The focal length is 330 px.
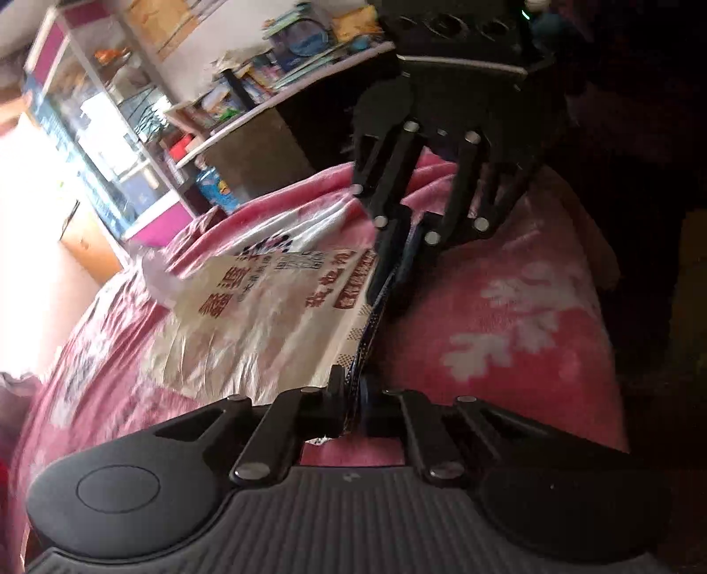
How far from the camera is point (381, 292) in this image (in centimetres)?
19.3

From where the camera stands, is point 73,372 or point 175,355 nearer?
point 175,355

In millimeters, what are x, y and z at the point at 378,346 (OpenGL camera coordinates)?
(16, -30, -185)

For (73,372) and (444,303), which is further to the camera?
(73,372)

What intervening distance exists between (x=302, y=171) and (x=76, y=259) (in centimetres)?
307.6

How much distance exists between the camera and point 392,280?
19.4cm

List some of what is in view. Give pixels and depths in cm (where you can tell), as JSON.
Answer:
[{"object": "glass-fronted cabinet", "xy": [89, 132]}, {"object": "pink blanket", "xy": [508, 317], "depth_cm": 15.6}, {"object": "cream plastic shopping bag", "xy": [274, 327], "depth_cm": 22.9}]

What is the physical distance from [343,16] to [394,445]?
4.652ft

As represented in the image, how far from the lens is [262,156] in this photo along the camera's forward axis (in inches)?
40.62

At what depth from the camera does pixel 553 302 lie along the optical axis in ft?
0.508

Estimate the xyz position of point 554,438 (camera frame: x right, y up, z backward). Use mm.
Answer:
(49, -35, -63)

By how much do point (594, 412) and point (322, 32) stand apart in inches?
53.04

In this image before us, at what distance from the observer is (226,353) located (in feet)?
0.754

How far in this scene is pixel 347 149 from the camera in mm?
1084

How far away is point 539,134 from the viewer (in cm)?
14.5

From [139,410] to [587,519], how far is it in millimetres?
336

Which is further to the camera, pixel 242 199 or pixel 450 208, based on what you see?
pixel 242 199

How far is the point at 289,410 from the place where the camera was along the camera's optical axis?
3.66 inches
